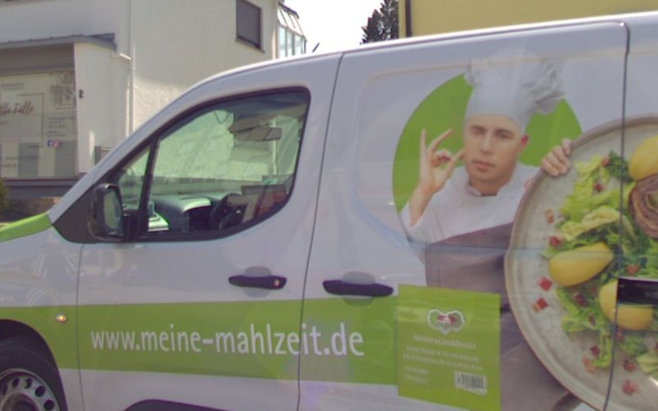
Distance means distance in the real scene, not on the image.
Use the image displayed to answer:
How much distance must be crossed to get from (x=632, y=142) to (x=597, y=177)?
12 cm

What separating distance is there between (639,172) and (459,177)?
477 millimetres

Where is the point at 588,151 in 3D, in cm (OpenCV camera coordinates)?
(67, -14, 209)

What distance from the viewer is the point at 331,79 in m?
2.60

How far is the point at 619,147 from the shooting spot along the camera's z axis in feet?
6.70

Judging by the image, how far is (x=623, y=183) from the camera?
1.99 meters

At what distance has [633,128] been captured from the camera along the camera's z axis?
203 centimetres

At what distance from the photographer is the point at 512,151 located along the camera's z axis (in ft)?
7.27

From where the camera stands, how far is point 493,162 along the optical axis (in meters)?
2.23

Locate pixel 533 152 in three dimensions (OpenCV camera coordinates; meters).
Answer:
(0.55, -0.14, 2.17)

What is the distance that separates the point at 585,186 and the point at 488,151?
0.27 m

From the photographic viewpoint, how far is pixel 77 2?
17.3 m

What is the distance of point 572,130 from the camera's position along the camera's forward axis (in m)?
2.12

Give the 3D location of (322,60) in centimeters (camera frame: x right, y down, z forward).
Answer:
(-2, -48, 272)

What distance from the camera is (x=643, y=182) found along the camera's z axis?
1.98 metres
